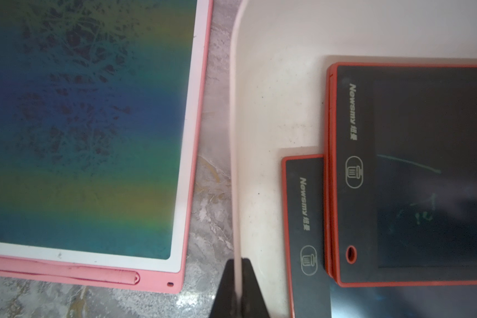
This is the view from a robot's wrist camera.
1. Estimate the sideways and vertical offset of the tablet at (414, 170) from the gripper's line of sight. Reply in plain English.
12.6cm to the right and 2.3cm up, roughly.
2. how far forward along the gripper's axis is the tablet at (414, 170) relative to the finger tips
Reply in plain English.
5.4cm from the fingertips.
